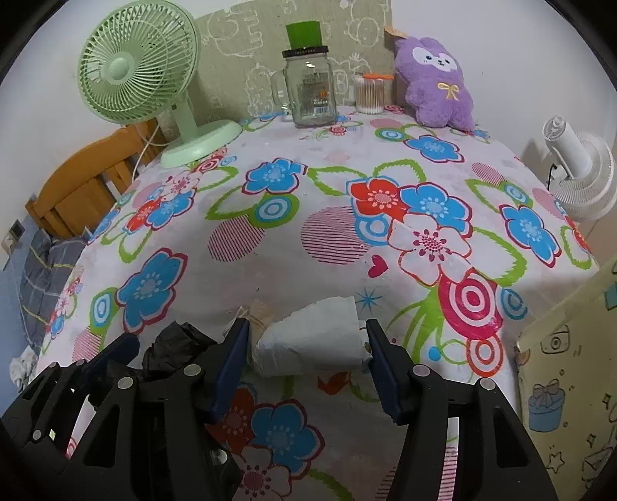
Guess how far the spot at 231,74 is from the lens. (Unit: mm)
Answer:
363 mm
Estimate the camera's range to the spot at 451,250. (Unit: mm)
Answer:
157 mm
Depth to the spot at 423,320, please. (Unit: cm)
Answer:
13.0 cm
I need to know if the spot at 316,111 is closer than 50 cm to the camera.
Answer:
yes
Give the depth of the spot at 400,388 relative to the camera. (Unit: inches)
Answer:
2.6 in
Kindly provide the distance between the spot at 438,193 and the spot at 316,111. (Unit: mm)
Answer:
234 mm
